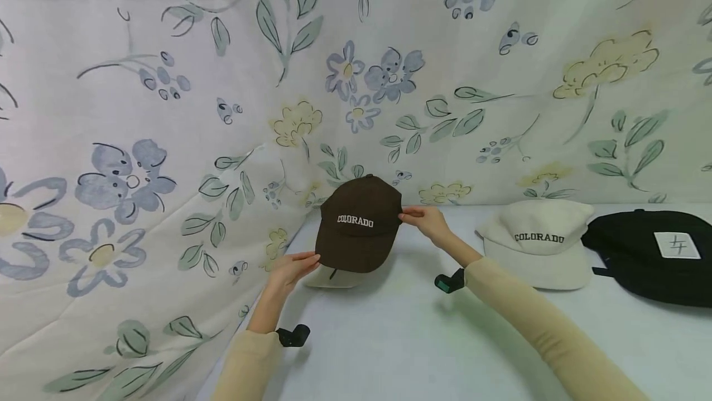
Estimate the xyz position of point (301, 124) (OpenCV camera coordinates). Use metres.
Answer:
(-0.119, -0.183, 0.567)

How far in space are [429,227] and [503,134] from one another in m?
0.277

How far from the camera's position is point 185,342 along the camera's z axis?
419mm

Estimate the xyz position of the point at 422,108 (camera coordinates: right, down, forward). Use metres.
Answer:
(0.140, -0.215, 0.547)

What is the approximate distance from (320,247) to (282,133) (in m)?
0.295

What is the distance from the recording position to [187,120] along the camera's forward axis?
0.408 meters

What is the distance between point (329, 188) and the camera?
2.514 ft

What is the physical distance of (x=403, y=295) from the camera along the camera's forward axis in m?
0.528

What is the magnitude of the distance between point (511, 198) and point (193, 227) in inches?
27.66

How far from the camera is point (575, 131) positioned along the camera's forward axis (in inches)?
20.05

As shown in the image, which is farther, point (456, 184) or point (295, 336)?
point (456, 184)

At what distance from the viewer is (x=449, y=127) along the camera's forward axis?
0.557 metres

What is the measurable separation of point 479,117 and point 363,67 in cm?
25.9

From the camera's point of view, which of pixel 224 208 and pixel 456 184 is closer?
pixel 224 208

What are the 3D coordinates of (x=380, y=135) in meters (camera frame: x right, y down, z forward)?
(0.058, -0.169, 0.613)

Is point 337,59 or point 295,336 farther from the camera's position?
point 337,59

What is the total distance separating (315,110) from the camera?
56.2 cm

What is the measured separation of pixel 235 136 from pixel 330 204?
23.9 cm

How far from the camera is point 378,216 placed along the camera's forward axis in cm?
51.7

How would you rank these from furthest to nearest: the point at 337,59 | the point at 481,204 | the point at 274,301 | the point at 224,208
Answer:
the point at 481,204 > the point at 337,59 > the point at 224,208 > the point at 274,301

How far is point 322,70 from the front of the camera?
20.50 inches

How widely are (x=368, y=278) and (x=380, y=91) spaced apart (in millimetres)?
439

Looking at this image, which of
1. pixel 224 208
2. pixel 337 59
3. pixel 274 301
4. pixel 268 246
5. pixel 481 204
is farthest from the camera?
pixel 481 204
